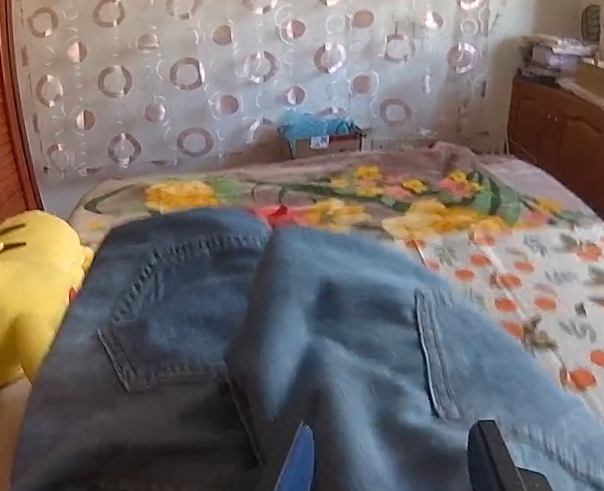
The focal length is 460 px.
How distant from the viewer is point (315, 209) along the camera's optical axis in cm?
109.7

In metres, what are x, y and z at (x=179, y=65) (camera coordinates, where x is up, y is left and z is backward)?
(0.749, 0.526, -1.757)

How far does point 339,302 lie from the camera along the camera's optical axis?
20.0cm

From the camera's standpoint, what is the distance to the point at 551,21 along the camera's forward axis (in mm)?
1826

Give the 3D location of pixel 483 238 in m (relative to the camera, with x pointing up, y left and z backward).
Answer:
(0.010, -0.177, -0.428)

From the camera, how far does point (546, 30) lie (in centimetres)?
184.7

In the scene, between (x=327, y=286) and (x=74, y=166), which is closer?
(x=327, y=286)

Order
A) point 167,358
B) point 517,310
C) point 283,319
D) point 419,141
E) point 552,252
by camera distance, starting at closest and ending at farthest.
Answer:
point 283,319, point 167,358, point 517,310, point 552,252, point 419,141

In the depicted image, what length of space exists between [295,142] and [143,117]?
0.658 metres

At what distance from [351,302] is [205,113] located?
6.013 ft

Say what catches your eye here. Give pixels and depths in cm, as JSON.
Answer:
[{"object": "jeans", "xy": [342, 359], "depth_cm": 16.9}, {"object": "floral blanket", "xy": [328, 195], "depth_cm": 115.9}, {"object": "yellow plush toy", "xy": [7, 299], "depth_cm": 51.1}]

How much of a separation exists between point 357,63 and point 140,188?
1142mm

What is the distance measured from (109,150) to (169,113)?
300 millimetres

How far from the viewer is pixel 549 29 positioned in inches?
72.61

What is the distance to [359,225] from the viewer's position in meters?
1.020

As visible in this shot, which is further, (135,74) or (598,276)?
(135,74)

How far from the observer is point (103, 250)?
12.81 inches

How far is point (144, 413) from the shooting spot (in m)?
0.185
